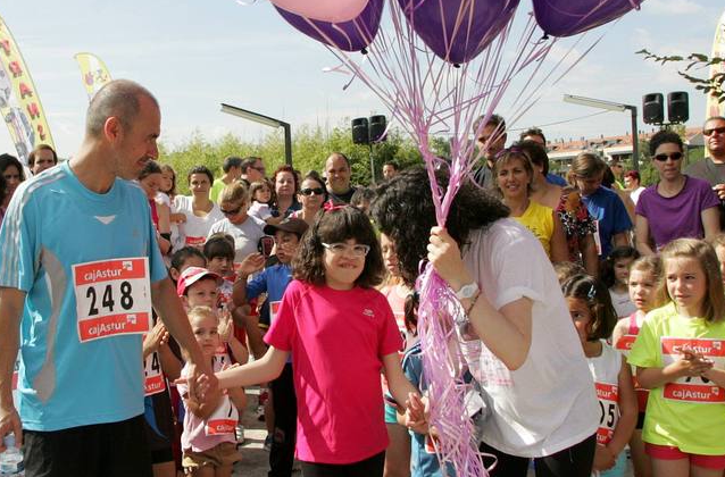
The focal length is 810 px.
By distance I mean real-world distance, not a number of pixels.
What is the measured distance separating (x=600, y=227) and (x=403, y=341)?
2108 mm

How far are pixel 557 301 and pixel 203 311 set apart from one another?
179 centimetres

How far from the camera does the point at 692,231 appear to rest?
523cm

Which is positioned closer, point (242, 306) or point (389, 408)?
point (389, 408)

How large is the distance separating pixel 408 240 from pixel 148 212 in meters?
0.97

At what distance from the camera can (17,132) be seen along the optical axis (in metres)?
14.5

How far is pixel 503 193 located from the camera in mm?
4865

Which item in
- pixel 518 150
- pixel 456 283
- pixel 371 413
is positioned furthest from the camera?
pixel 518 150

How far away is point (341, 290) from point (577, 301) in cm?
96

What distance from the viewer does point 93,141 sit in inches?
106

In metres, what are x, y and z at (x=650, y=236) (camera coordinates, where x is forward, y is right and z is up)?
(5.34, 1.73, 0.02)

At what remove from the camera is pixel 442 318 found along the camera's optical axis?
108 inches

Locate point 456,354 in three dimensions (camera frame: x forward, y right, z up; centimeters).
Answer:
(278, 30, -38)

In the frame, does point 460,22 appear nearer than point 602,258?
Yes

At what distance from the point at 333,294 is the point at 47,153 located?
4.22 meters

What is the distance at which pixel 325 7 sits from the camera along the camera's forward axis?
2.66 metres

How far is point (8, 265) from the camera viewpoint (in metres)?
2.57

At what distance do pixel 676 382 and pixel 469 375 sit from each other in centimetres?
95

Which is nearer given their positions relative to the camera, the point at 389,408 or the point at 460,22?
the point at 460,22

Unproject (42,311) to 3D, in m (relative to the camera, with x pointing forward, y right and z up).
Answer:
(2.62, -1.07, -0.25)

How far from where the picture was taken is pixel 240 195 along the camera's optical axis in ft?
19.3

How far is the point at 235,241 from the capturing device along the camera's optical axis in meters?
5.79

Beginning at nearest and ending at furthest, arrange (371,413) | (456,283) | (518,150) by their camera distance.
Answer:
(456,283) → (371,413) → (518,150)
